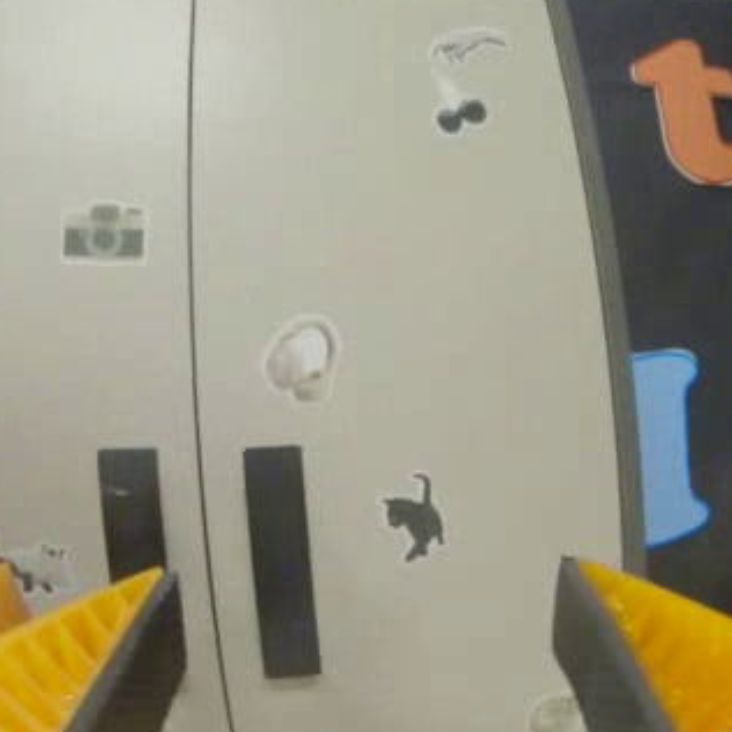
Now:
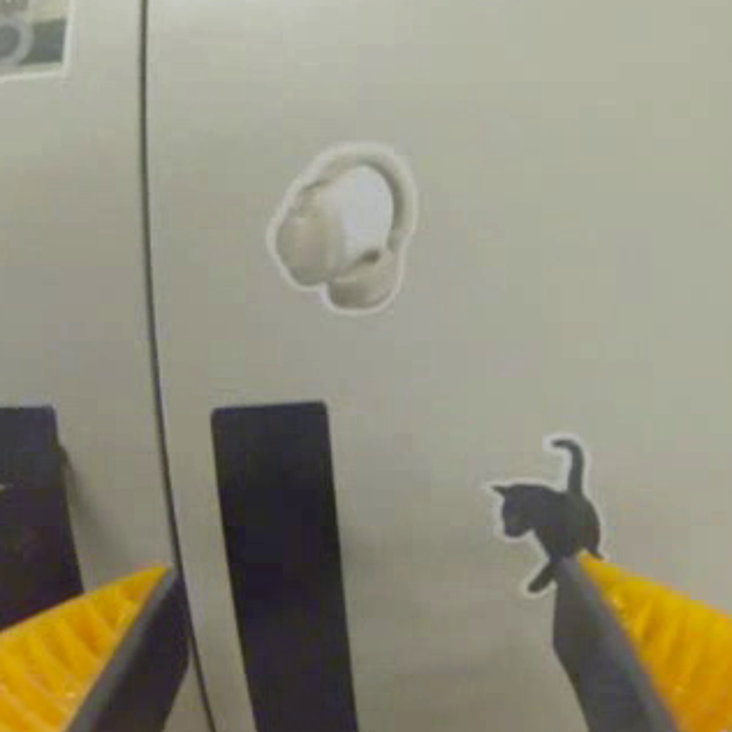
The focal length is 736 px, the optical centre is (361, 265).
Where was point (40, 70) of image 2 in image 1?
[129, 260]
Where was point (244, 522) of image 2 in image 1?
[259, 514]
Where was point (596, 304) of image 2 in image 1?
[439, 400]
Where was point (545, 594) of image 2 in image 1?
[417, 564]
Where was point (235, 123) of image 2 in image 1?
[244, 297]
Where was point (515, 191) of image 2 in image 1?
[395, 338]
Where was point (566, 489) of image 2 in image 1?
[422, 501]
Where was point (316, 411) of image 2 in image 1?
[296, 450]
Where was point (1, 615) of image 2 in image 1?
[114, 572]
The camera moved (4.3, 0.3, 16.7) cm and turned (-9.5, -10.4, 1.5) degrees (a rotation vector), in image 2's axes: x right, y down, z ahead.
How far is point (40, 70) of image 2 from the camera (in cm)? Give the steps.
In image 1: (129, 260)
Lens distortion: too large to triangulate
Depth by eye ≈ 19.6 cm
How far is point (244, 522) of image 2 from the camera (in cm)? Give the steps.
In image 1: (259, 514)
Lens distortion: too large to triangulate
Depth by eye ≈ 16.0 cm
